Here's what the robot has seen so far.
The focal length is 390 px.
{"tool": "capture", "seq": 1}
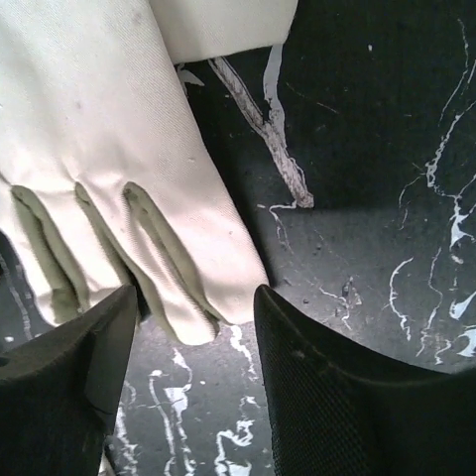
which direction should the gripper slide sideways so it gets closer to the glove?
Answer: left
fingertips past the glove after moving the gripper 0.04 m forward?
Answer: no
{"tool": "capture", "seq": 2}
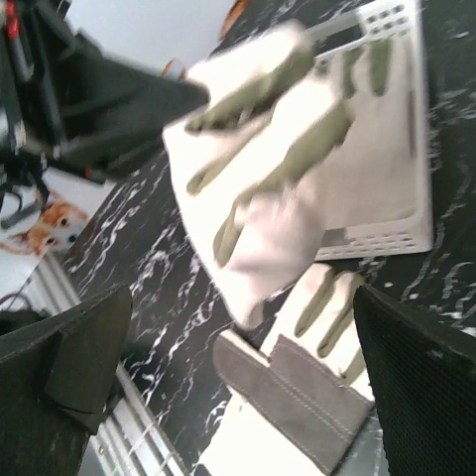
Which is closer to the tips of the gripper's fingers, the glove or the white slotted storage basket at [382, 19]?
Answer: glove
